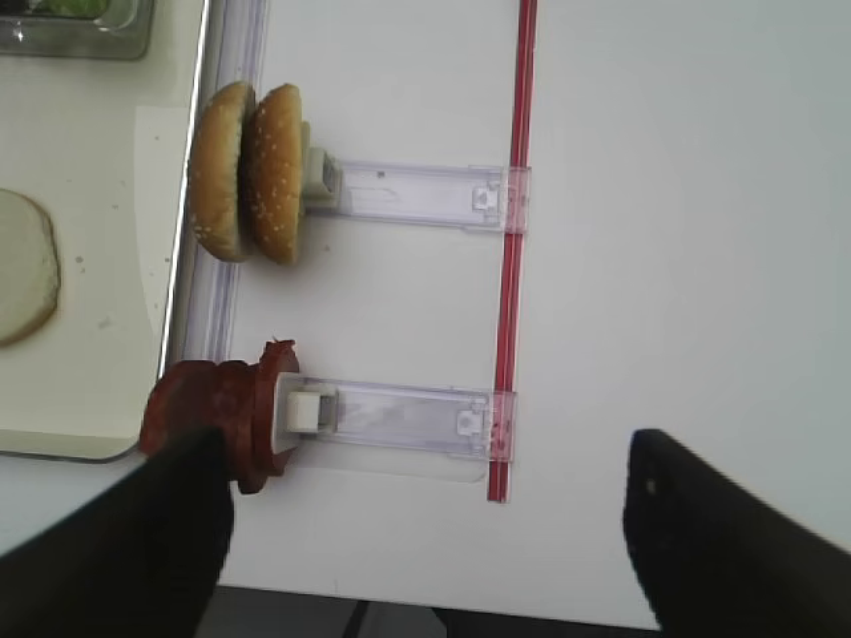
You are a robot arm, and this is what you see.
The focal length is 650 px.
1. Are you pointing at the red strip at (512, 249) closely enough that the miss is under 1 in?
No
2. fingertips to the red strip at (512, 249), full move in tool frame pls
Right 2.0 in / down 1.4 in / forward 10.2 in
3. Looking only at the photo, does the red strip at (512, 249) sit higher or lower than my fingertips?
Higher
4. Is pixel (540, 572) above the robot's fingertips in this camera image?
No
